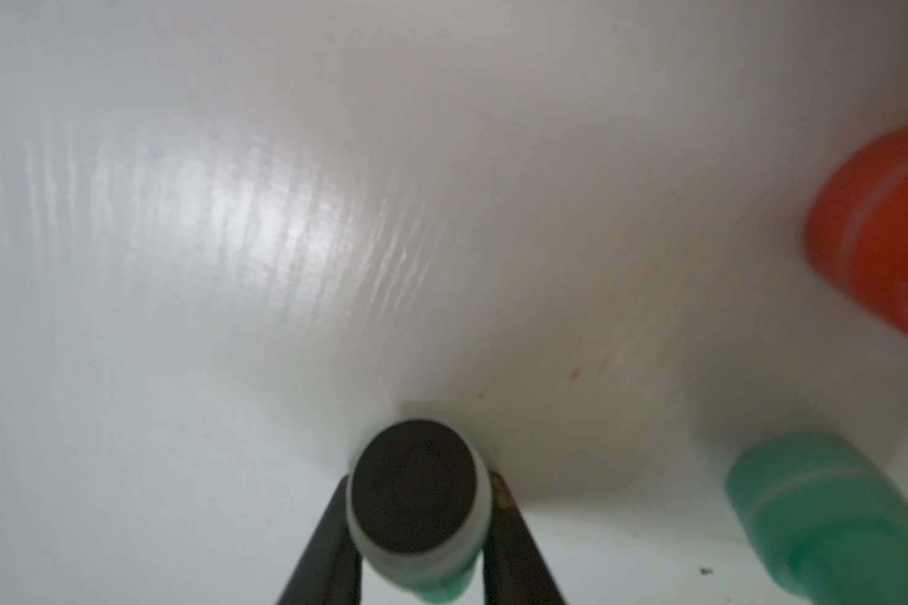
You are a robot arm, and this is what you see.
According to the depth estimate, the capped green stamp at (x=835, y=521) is 2.8 in from the camera.
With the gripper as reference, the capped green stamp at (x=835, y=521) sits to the right.
